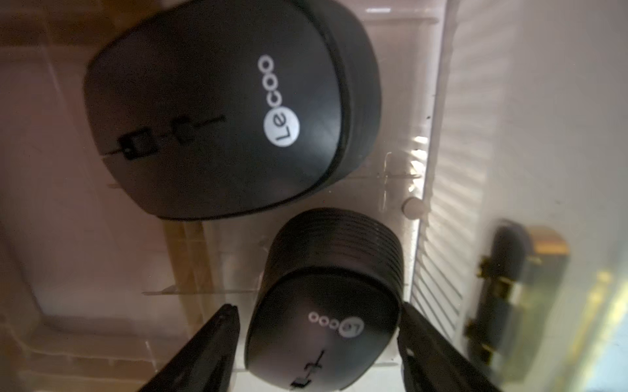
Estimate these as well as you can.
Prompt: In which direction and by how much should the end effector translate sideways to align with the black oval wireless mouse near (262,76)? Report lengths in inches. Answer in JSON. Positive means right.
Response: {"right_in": -0.5}

